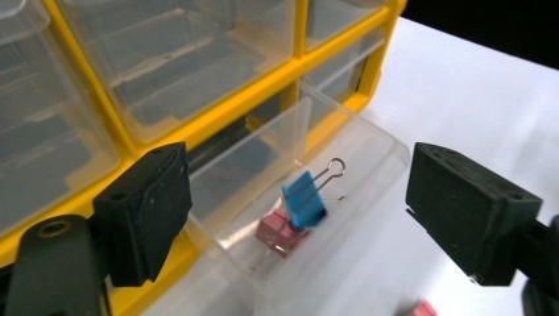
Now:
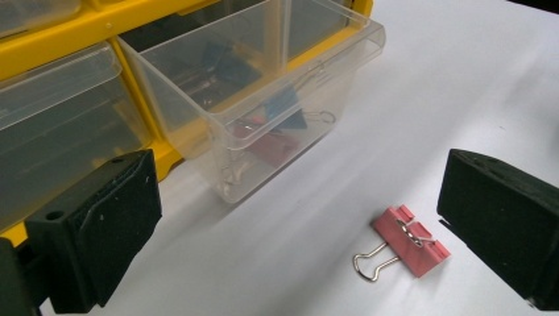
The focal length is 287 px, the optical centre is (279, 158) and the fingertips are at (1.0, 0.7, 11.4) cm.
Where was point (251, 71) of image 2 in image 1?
[268, 153]
